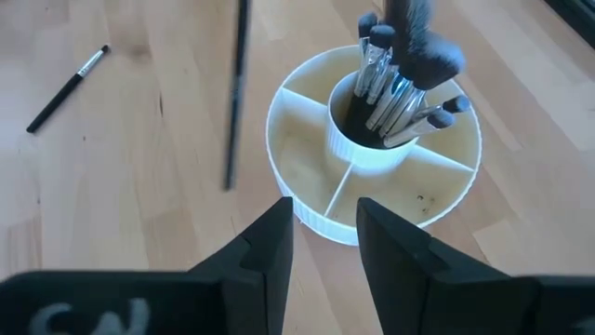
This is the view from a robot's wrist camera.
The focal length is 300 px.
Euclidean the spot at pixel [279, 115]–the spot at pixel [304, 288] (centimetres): 15.9
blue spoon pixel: Not in this picture
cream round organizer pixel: [373, 140]
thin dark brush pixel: [235, 93]
